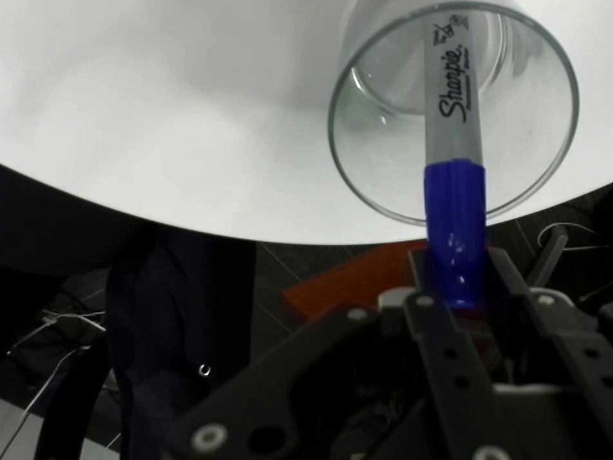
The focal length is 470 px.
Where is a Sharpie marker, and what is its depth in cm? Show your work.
Pixel: (453, 173)
Edges: (426, 159), (482, 159)
Span in pixels = 482 − 426 = 56 px
True span ≈ 1.9 cm
Distance from the camera = focal length × true span ÷ span in pixels = 470 × 1.9 ÷ 56 = 15.9 cm
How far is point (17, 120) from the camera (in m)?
0.25
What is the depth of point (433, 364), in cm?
9.4
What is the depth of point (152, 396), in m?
0.51
